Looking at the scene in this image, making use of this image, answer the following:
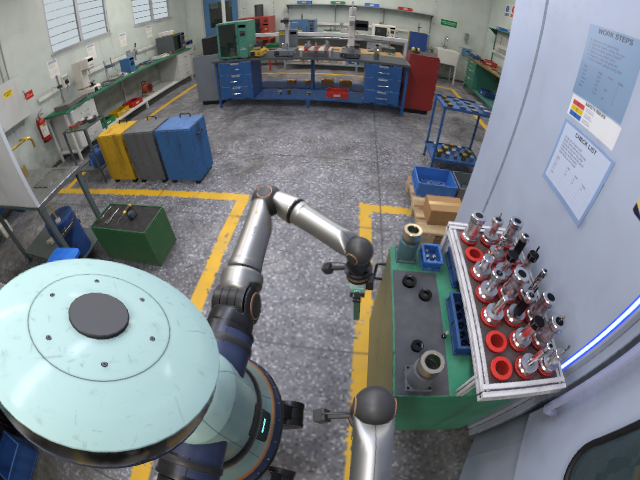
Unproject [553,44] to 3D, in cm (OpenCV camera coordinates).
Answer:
(91.4, -76.6, 73.4)

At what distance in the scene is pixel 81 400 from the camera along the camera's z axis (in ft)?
0.529

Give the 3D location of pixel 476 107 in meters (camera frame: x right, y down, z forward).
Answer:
(1.687, -1.428, 2.699)

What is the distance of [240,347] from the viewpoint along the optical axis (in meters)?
0.536

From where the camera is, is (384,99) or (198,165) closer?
(198,165)

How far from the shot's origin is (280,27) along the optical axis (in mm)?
6188

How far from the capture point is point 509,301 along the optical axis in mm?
846

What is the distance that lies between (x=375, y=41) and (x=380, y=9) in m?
1.044

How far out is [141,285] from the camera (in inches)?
12.87

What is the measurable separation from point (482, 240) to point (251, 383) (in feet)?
3.161

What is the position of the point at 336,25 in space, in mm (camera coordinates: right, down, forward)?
(406, -5280, 6039)

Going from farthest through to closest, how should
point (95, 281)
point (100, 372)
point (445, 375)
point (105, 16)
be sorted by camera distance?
point (105, 16) → point (445, 375) → point (95, 281) → point (100, 372)

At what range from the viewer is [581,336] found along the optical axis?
63.7cm

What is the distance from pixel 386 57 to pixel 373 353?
435.7cm

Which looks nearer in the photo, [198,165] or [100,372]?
[100,372]

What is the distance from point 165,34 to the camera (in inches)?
197.27

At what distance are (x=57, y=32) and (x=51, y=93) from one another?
1.088 m

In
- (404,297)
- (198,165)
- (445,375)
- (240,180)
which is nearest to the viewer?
(445,375)

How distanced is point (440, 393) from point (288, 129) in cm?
365.1

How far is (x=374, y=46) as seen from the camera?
5.802 meters

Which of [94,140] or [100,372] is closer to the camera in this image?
[100,372]

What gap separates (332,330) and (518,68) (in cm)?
177.7

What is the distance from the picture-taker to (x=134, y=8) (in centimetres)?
410.6
